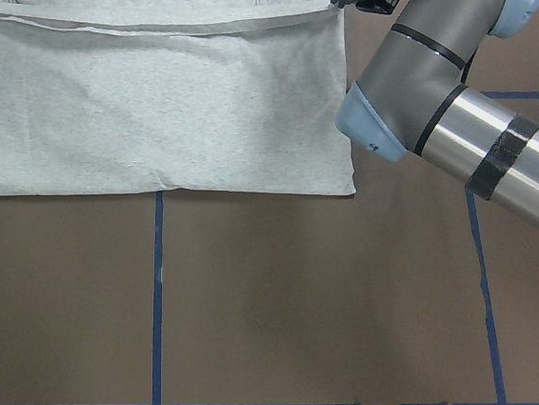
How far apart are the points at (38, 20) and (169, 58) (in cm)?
18.6
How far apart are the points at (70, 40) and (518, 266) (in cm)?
64.9
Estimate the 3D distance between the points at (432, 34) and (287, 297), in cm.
35.8
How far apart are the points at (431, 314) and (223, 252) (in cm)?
25.9
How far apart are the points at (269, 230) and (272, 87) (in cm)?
19.6
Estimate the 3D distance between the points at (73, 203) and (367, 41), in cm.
46.4
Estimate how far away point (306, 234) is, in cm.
83.0
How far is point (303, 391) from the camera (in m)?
0.77
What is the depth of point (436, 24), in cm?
58.7
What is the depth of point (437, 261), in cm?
82.2
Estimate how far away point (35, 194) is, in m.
0.85
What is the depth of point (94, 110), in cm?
88.8
